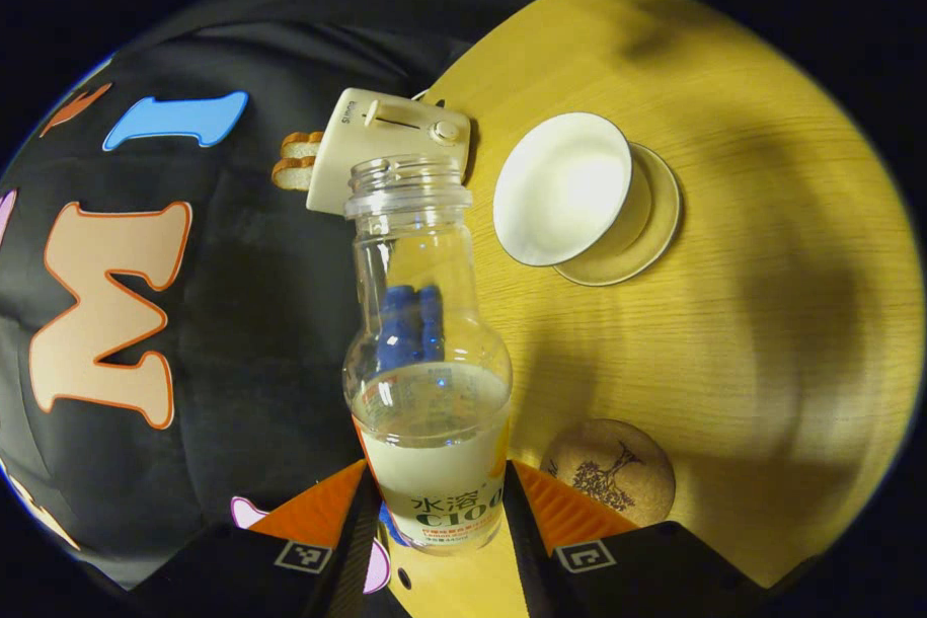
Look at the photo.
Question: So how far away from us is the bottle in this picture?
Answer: 8.9 cm

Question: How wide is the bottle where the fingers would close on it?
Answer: 5.0 cm

